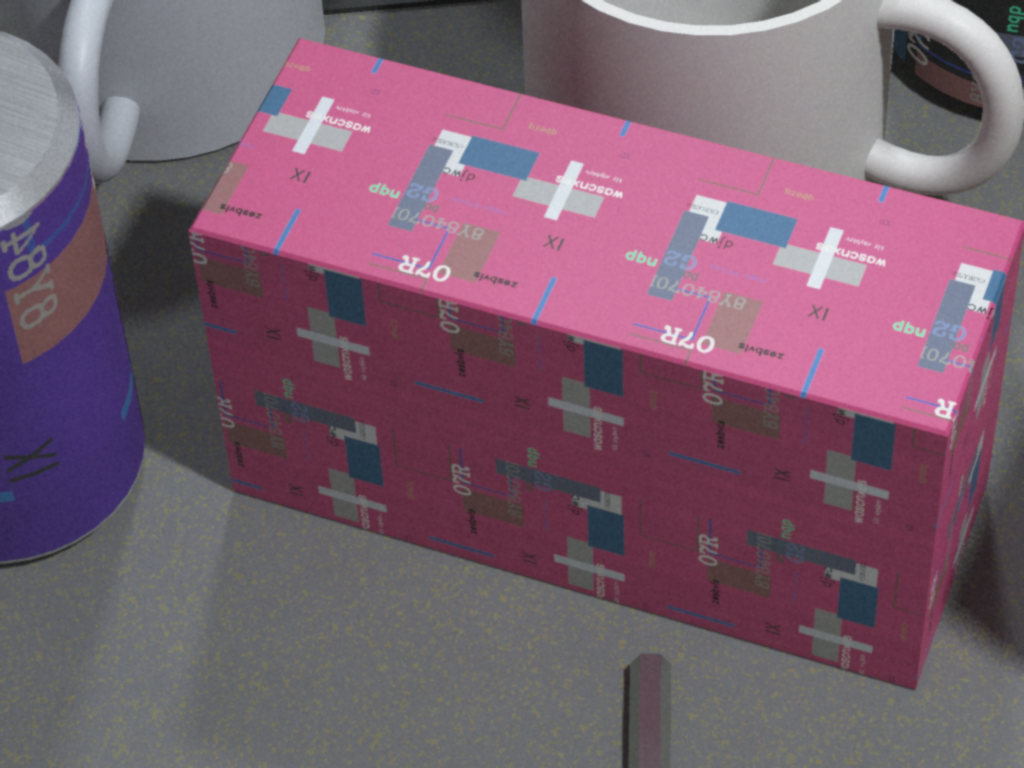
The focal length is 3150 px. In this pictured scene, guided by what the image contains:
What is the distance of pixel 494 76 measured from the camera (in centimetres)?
84.2

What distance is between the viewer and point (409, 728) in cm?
71.7

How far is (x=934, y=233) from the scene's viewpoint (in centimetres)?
67.6

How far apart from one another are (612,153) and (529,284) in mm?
41

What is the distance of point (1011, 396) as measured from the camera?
77.0cm

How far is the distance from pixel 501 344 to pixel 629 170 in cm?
5.0

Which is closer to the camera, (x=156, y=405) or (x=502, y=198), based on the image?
(x=502, y=198)

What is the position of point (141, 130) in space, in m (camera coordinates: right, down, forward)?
(-0.096, -0.066, 0.816)

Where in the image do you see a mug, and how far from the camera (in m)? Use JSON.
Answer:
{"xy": [164, 67], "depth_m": 0.798}

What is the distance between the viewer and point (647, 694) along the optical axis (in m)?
0.711

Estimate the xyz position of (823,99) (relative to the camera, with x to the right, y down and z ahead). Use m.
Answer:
(0.074, -0.068, 0.747)

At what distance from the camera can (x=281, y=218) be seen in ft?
2.245

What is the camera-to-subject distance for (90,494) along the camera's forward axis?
73.9cm

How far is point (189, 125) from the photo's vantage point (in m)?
0.816

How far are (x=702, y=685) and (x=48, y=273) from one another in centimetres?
17.7

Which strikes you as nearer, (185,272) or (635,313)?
(635,313)

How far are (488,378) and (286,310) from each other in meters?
0.048

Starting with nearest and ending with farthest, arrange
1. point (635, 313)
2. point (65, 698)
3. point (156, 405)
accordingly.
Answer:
1. point (635, 313)
2. point (65, 698)
3. point (156, 405)
